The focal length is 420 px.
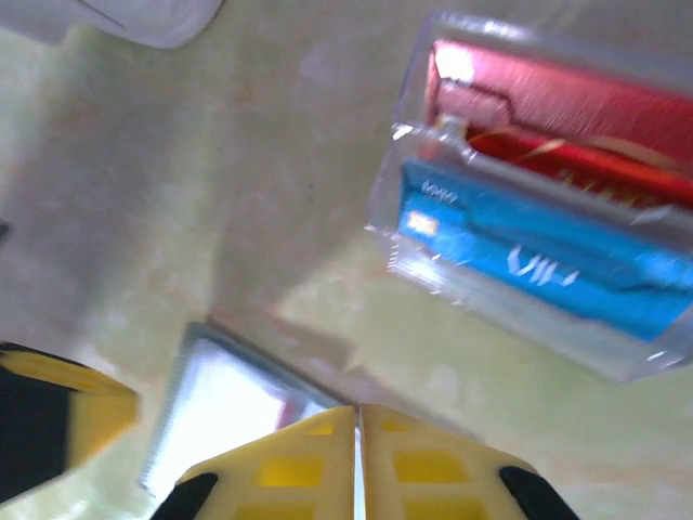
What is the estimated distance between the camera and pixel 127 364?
0.847ft

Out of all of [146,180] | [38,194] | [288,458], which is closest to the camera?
[288,458]

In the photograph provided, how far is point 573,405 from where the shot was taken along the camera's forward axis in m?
0.160

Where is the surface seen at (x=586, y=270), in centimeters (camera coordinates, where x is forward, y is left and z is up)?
(12.7, -7.2, -0.3)

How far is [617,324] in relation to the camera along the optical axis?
134 mm

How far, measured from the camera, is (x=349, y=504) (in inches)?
2.25

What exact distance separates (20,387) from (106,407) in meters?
0.037

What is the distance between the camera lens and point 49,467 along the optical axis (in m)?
0.177

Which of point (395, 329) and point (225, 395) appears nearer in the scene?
point (395, 329)

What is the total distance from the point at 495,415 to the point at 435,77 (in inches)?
5.16

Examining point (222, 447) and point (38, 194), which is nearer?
point (222, 447)

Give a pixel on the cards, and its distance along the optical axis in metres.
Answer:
(541, 265), 0.136 metres

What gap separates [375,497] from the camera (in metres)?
0.058

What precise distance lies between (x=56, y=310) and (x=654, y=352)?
0.338 m

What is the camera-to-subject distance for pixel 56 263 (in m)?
0.289

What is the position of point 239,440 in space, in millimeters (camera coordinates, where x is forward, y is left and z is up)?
(215, 56, -92)

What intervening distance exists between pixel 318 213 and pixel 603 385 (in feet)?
0.459

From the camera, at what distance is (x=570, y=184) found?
12.1 cm

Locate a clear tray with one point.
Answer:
(639, 363)
